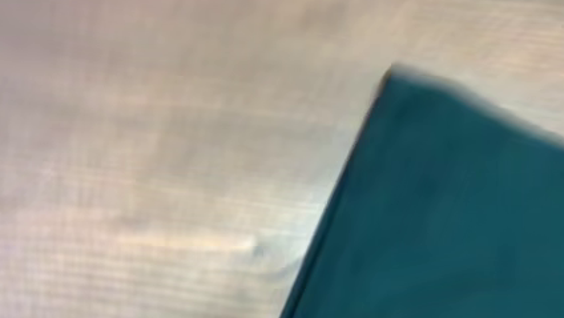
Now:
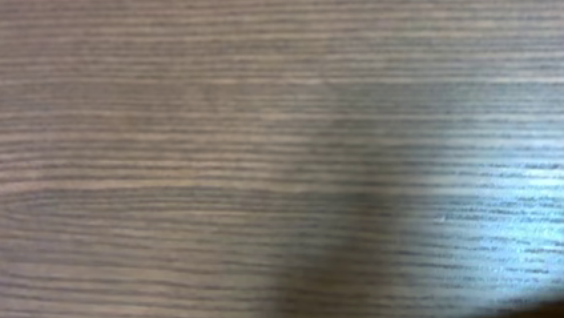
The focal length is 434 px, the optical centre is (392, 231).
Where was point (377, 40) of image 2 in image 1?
[414, 75]
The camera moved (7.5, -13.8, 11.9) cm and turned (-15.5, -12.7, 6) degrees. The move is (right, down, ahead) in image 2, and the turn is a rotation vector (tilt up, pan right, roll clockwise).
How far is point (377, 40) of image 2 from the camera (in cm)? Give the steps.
Match in image 1: (414, 75)
Lens distortion: small
Corrected for the turn = (414, 75) rotated by (15.5, 12.7, -6) degrees = (498, -93)
Disparity in y = -93 - 40 = -133 px
Pixels from centre = -93 - 231 = -324 px
Depth = (focal length * move down - pixels from centre * move ahead) / disparity = (434 * (-13.8) - (-324) * 11.9) / (-133) = (-5989.2 - (-3855.6)) / (-133) = -2133.6 / (-133) = 16.0 cm
